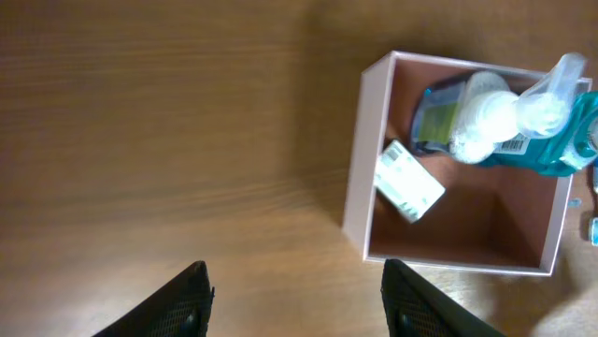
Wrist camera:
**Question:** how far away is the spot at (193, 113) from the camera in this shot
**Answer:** roughly 35.2 cm

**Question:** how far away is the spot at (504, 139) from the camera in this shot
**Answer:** roughly 24.7 cm

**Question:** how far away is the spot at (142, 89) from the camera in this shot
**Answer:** roughly 34.6 cm

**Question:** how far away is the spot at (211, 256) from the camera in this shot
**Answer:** roughly 36.9 cm

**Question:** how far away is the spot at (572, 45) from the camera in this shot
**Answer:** roughly 37.1 cm

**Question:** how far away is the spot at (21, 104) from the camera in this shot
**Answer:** roughly 33.9 cm

